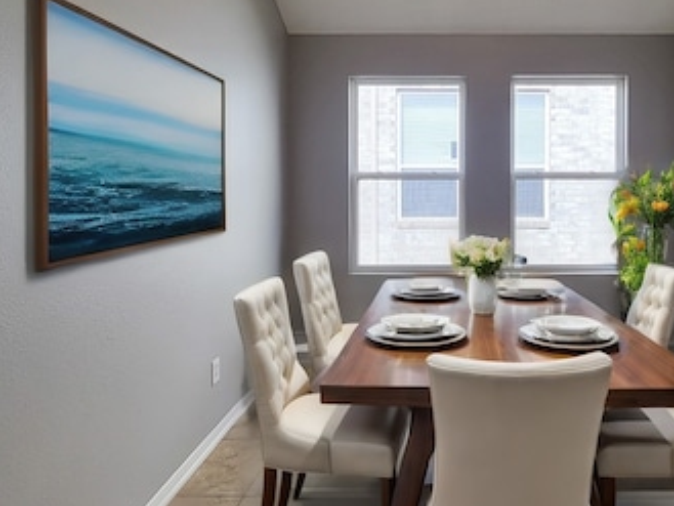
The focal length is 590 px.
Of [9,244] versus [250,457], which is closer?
[9,244]

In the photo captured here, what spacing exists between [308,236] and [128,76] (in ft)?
7.71

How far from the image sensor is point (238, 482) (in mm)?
2865

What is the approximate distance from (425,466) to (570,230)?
294 centimetres

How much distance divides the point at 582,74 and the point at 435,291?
7.53ft

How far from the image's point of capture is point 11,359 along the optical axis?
184 cm

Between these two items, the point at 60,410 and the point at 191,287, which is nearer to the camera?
the point at 60,410

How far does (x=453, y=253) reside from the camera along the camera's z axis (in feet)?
7.79

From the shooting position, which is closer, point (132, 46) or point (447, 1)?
point (132, 46)

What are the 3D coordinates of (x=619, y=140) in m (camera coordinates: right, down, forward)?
(2.13, -0.84, 4.08)

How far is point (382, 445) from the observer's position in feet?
6.57

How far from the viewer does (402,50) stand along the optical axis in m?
4.16

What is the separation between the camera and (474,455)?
1.39m

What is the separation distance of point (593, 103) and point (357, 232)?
6.65 ft

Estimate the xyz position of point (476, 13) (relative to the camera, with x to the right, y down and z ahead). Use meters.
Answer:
(0.97, -1.67, 3.85)

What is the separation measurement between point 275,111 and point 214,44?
3.45 feet

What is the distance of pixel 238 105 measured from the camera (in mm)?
3405

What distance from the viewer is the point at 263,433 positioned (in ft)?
6.95

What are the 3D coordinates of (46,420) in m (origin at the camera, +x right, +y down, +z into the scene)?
(-0.81, 0.46, 2.00)

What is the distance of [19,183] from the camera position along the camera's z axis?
1.83 metres

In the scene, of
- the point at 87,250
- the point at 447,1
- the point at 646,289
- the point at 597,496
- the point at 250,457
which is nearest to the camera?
the point at 597,496

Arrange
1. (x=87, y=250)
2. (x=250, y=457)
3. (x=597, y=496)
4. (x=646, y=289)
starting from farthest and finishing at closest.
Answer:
(x=250, y=457)
(x=646, y=289)
(x=87, y=250)
(x=597, y=496)

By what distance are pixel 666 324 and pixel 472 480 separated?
136cm
